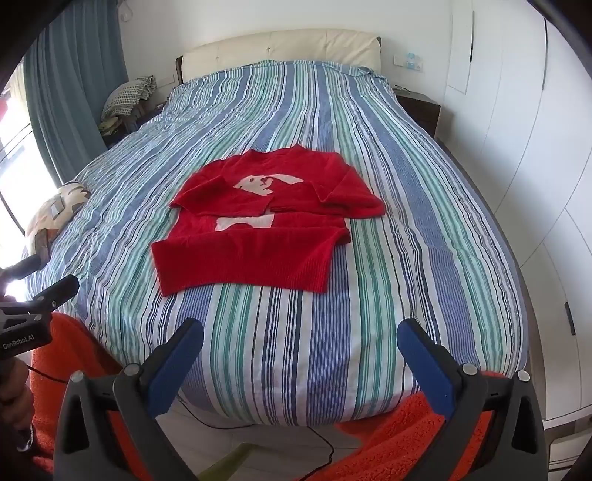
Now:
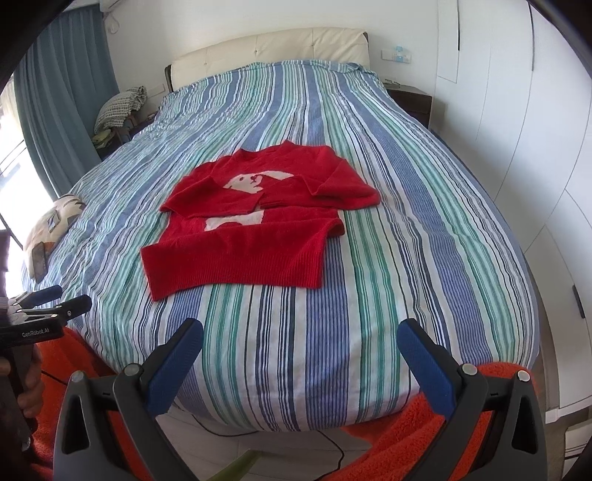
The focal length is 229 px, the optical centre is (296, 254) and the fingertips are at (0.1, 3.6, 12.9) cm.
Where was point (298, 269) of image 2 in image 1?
[306, 274]
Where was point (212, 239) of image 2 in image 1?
[223, 240]
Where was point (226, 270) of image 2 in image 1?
[236, 270]
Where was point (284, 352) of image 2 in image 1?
[289, 350]
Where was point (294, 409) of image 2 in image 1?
[295, 404]
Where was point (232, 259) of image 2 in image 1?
[242, 260]
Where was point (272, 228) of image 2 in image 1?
[282, 232]
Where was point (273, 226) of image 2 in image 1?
[283, 231]
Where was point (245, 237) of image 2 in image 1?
[255, 240]
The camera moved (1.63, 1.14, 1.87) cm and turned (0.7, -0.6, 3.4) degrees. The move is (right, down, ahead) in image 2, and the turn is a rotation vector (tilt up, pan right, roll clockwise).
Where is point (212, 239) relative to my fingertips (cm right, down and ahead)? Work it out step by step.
Same point in image 1: (223, 240)
Lens distortion: too large to triangulate
Depth by eye ≈ 34.1 cm
Right of the camera ≈ -13.2 cm
Down from the camera ≈ -2.4 cm
From the fingertips = (right, down, depth) − fingertips = (-13.2, -2.4, 34.1) − (0.1, 3.6, 12.9) = (-13.3, -6.0, 21.2) cm
Would the fingertips close on that exact spot? no
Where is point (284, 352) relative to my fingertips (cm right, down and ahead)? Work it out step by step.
Same point in image 1: (289, 350)
Lens distortion: too large to triangulate
Depth by eye ≈ 25.4 cm
Right of the camera ≈ -1.5 cm
Down from the camera ≈ 11.5 cm
From the fingertips = (right, down, depth) − fingertips = (-1.5, 11.5, 25.4) − (0.1, 3.6, 12.9) = (-1.6, 7.9, 12.5) cm
Would the fingertips close on that exact spot? no
